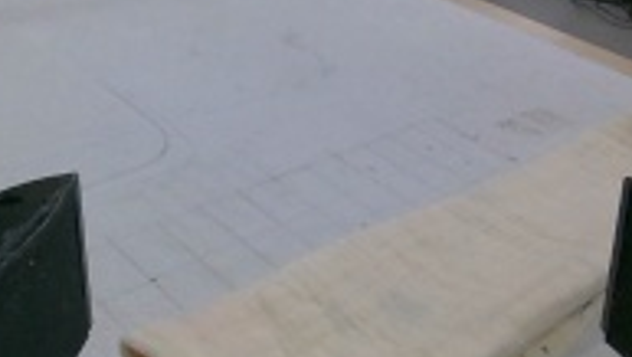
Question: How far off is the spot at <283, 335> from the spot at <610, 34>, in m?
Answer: Roughly 3.118 meters

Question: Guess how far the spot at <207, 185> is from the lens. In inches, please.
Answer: Roughly 11.1 inches

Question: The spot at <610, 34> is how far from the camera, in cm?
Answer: Roughly 299.3 centimeters

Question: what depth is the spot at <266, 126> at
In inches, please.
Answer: Roughly 13.2 inches

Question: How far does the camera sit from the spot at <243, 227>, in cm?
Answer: Roughly 26.4 centimeters

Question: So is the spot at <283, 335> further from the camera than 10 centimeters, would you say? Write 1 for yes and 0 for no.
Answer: 1

